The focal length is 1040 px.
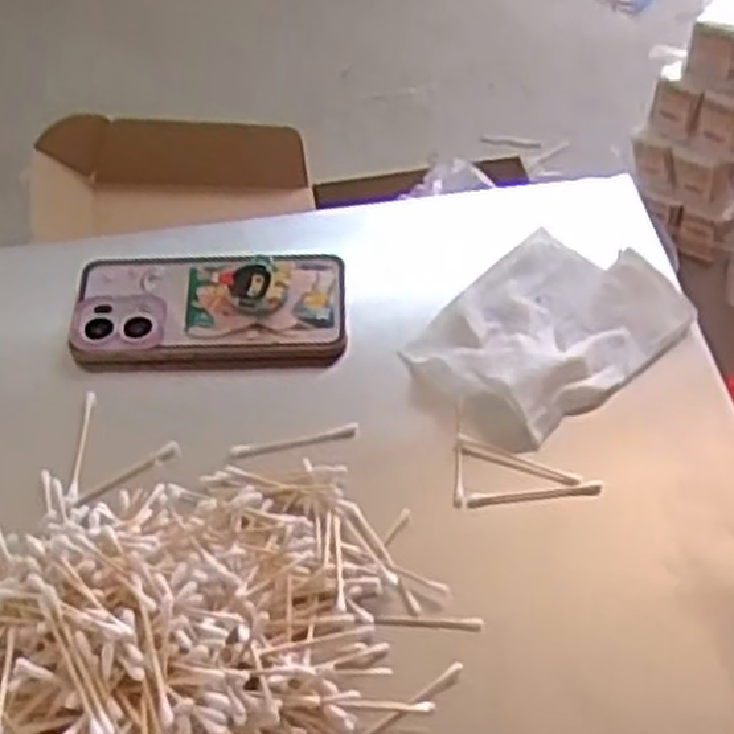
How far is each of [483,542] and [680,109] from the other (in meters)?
0.76

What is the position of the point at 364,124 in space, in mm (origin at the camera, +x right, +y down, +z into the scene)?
(-4, -328, 1438)

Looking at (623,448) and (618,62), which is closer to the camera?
(623,448)

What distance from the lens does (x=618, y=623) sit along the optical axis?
50.1 centimetres

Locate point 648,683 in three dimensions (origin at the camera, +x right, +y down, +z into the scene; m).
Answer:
(0.132, 0.148, 0.484)

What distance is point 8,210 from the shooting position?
1386 millimetres

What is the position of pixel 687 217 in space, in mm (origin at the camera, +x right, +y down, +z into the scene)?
(365, -170, 1206)

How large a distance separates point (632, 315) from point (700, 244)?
2.143ft

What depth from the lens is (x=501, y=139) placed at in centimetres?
140.0

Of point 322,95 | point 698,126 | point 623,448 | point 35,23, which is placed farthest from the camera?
point 35,23

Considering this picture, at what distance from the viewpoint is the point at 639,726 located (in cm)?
47.2

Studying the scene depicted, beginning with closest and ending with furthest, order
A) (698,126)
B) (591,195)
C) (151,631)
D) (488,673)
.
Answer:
(151,631), (488,673), (591,195), (698,126)

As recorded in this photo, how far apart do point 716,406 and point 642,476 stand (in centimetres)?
6.6

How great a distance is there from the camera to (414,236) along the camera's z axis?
2.406ft

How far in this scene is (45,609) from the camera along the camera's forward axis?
0.43 metres

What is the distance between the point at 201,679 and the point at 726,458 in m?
0.31

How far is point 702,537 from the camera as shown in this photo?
534 millimetres

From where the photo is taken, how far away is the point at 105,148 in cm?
117.3

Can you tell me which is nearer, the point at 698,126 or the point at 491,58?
the point at 698,126

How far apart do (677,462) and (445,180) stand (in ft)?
1.92

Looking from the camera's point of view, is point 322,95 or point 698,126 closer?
point 698,126

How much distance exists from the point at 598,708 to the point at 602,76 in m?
1.12

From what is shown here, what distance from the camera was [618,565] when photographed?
521 millimetres
